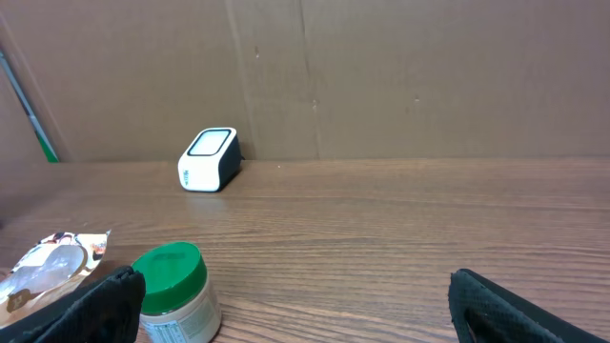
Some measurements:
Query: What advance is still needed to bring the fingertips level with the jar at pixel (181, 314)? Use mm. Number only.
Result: 113
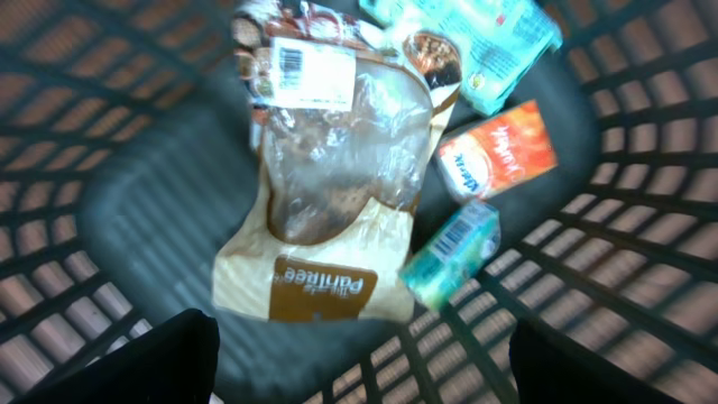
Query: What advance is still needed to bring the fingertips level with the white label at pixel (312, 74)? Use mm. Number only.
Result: 162
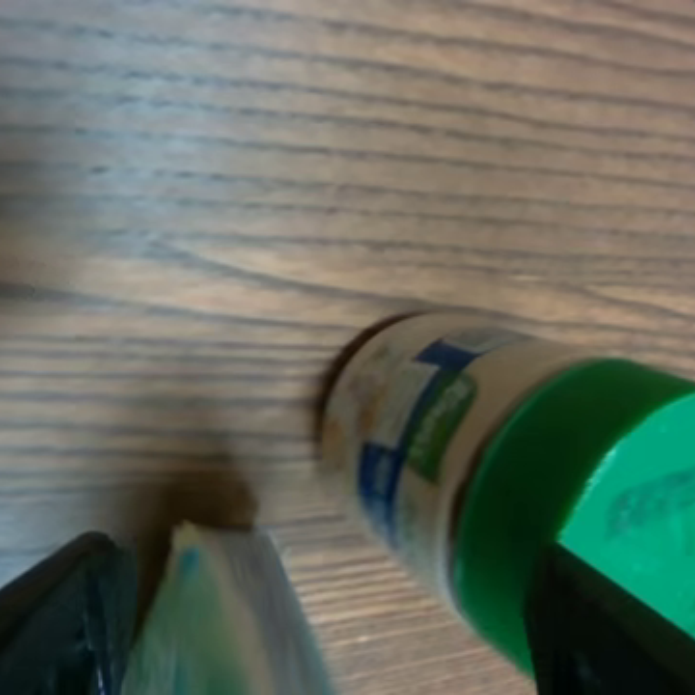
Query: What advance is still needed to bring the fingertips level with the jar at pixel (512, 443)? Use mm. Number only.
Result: 23
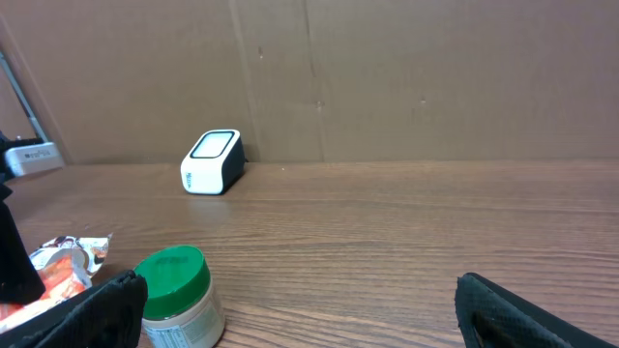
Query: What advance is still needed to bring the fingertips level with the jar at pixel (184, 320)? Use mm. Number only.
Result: 113
